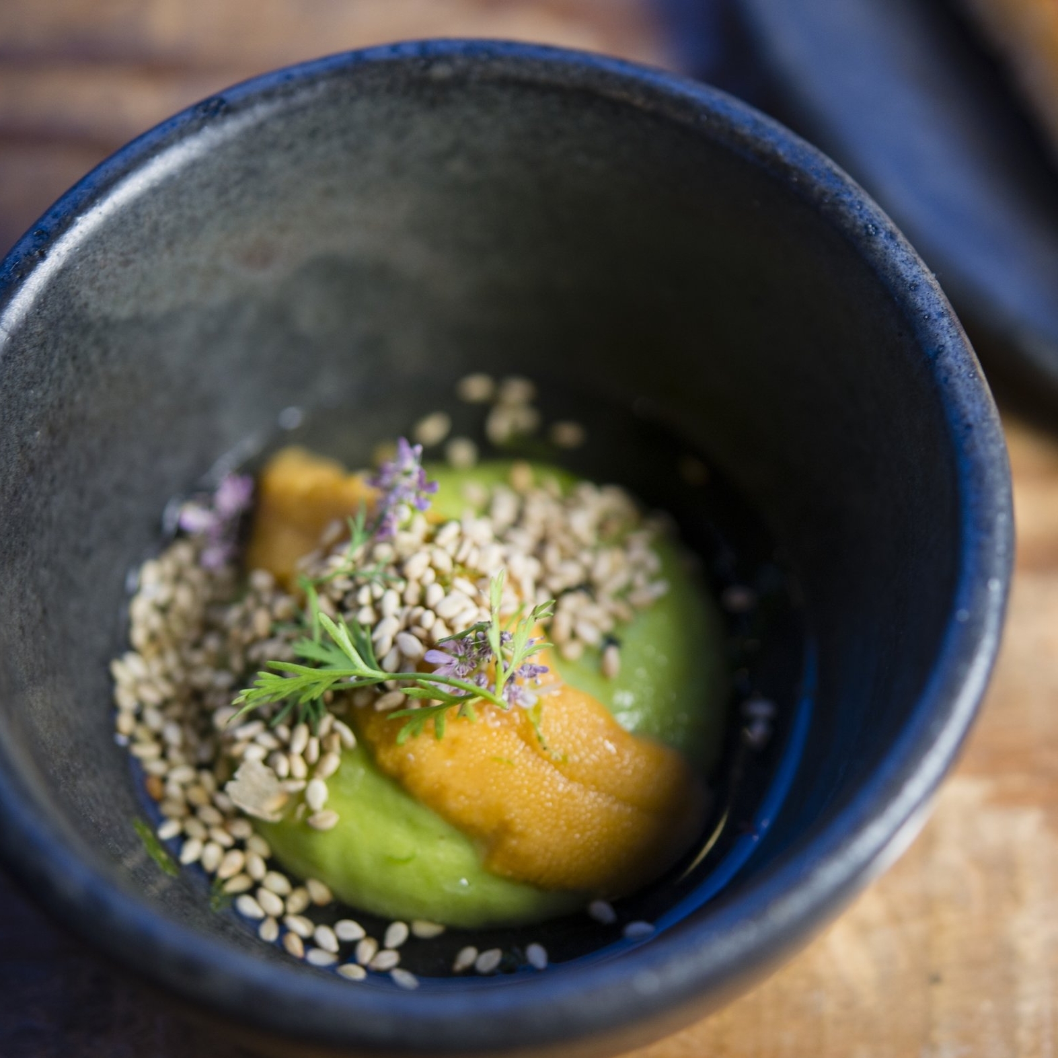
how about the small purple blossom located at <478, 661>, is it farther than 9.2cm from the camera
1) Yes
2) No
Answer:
1
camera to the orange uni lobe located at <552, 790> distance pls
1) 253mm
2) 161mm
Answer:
2
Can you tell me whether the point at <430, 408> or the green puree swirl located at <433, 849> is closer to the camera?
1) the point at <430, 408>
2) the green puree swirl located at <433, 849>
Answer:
2
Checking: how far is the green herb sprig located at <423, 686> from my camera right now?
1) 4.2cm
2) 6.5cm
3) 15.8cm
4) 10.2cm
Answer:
3
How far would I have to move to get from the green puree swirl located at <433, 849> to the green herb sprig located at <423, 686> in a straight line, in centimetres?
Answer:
1.7cm
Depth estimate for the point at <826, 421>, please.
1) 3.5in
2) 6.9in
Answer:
2
